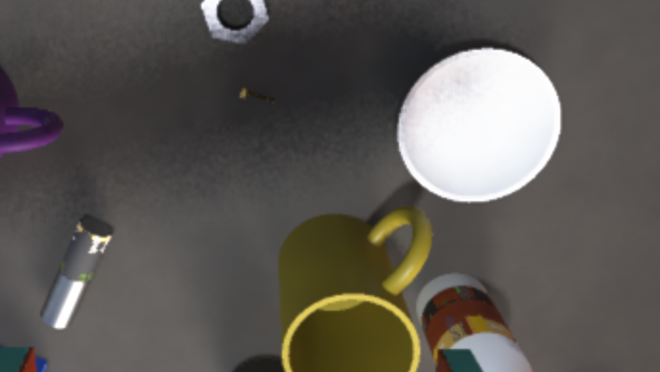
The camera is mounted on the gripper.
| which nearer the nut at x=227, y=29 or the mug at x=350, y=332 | the nut |
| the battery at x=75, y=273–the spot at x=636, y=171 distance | 0.338 m |
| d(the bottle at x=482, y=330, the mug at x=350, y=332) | 0.078 m |
